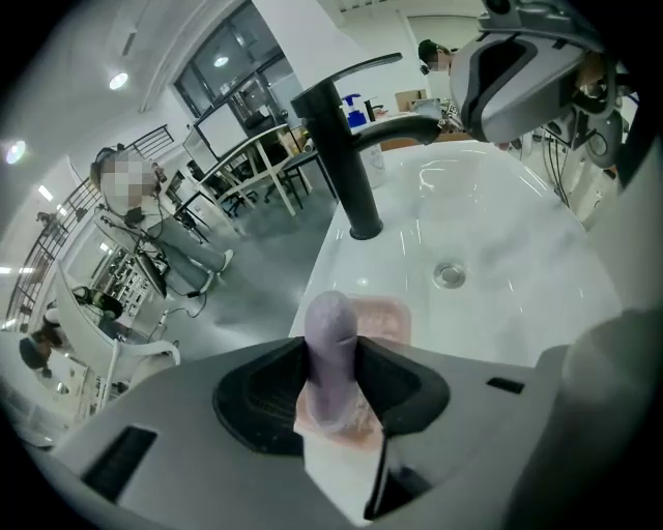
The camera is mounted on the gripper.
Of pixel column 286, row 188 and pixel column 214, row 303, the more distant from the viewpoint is pixel column 286, row 188.
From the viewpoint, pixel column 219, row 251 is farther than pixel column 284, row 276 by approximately 73.2 cm.
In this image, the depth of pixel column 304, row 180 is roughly 158.8 cm.
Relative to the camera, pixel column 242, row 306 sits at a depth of 95.4 cm.
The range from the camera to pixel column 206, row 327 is 96.3 cm.
